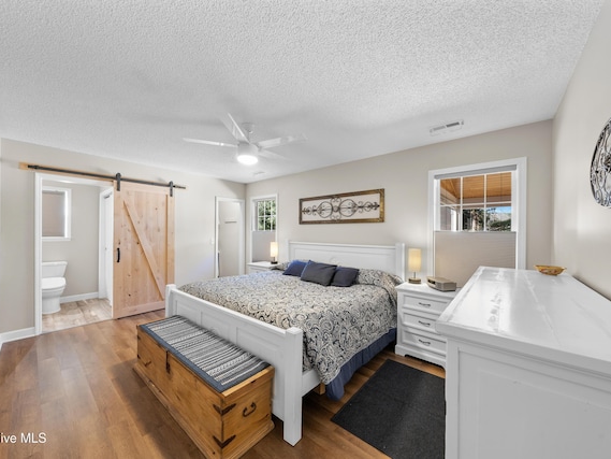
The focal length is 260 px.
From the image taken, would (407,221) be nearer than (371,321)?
No

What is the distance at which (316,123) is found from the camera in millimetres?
2668

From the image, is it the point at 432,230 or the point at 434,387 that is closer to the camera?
the point at 434,387

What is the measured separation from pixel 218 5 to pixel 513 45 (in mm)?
1741

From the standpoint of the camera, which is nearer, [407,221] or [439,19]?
[439,19]

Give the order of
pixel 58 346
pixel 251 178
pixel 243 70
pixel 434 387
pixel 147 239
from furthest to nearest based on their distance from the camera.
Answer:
1. pixel 251 178
2. pixel 147 239
3. pixel 58 346
4. pixel 434 387
5. pixel 243 70

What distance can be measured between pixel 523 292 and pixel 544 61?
5.19 ft

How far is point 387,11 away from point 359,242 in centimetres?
301

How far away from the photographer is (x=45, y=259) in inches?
170

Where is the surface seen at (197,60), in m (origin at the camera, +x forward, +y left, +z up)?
(1.67, 0.72, 1.12)

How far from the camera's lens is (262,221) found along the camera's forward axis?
568 centimetres

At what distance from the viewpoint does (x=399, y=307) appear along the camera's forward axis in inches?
118

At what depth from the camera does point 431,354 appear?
2780 millimetres

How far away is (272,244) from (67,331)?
3.26 metres

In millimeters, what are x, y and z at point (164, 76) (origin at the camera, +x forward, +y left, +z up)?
(1823, 1034, 1115)

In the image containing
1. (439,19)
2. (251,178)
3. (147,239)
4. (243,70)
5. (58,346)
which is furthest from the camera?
(251,178)

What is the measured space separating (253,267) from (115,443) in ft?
11.2

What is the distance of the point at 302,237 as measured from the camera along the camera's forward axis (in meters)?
4.78

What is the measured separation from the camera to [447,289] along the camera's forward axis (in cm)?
282

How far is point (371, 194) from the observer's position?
3904 mm

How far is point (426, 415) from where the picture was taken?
2.02m

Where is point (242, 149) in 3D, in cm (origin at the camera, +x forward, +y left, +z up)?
(249, 63, 78)

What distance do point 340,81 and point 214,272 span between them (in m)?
4.41
